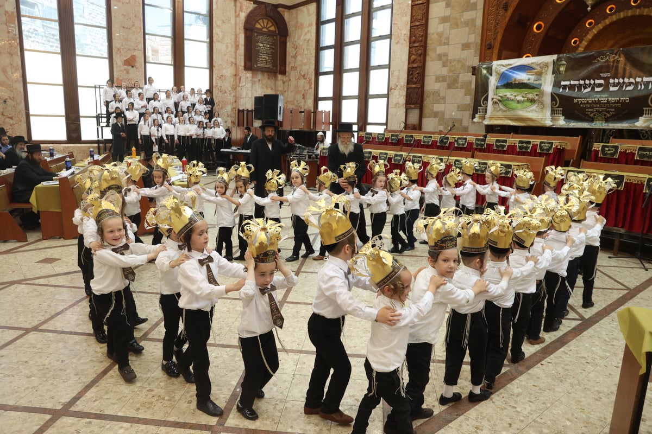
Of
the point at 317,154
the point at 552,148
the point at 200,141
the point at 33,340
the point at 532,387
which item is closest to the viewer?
the point at 532,387

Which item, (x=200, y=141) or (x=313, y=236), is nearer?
(x=313, y=236)

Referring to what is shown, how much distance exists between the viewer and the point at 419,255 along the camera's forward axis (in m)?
6.89

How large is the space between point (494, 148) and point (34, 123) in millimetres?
14959

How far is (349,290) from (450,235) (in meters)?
0.70

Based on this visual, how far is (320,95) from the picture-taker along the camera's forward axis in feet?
61.1

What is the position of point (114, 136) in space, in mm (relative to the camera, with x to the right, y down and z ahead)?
(-6751, -2581, 14188)

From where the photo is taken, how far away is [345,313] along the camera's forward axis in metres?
2.71

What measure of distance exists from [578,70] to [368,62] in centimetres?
804

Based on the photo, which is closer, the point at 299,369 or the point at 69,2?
the point at 299,369

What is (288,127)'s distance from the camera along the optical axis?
55.1 feet

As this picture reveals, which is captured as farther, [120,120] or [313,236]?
[120,120]

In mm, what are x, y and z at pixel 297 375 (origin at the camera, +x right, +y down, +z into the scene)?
(-223, 1241, 3463)

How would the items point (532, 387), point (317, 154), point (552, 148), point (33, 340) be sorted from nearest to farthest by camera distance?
point (532, 387) → point (33, 340) → point (552, 148) → point (317, 154)

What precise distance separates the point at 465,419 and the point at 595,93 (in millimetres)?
9265

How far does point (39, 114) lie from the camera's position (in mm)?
15352

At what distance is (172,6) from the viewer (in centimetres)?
1703

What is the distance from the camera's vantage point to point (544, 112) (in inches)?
417

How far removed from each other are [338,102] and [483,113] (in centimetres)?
710

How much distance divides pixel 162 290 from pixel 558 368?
3206 mm

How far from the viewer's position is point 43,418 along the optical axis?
290 centimetres

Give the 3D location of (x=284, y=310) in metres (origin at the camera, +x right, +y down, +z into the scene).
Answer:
(-0.43, 0.98, 4.66)

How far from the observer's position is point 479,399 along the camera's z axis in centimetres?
315
